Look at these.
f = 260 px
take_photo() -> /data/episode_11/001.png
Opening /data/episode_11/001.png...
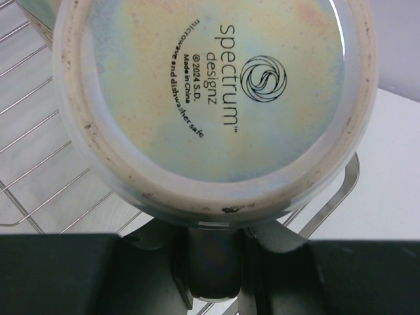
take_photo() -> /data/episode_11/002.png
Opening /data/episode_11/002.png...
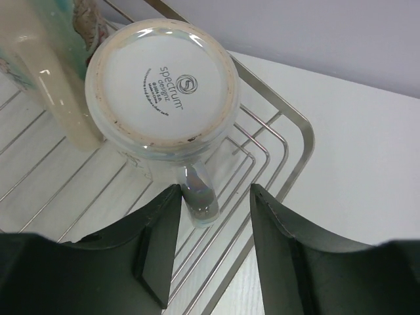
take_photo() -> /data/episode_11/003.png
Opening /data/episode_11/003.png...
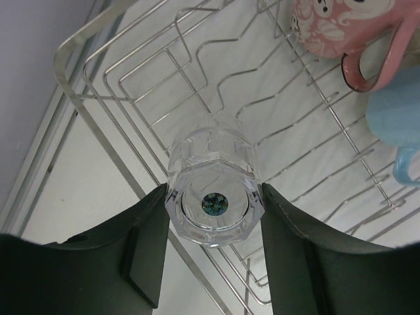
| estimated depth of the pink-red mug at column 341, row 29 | 202 millimetres. |
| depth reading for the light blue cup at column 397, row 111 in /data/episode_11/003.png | 222 millimetres. |
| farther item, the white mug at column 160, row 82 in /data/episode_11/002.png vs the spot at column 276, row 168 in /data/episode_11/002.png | The spot at column 276, row 168 in /data/episode_11/002.png. |
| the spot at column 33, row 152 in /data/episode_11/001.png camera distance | 244 millimetres. |
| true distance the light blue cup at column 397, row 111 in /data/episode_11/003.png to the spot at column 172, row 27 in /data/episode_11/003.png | 242 millimetres. |
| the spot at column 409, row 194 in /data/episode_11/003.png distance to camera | 301 millimetres. |
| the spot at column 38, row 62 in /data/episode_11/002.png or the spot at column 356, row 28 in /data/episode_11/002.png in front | The spot at column 38, row 62 in /data/episode_11/002.png. |
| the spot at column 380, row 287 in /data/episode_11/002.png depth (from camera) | 36 millimetres. |
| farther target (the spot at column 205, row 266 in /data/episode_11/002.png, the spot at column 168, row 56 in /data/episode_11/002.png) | The spot at column 205, row 266 in /data/episode_11/002.png. |
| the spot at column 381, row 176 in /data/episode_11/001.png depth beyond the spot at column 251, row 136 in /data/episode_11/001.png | 208 millimetres. |
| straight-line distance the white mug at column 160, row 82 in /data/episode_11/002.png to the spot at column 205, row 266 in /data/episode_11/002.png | 198 millimetres. |
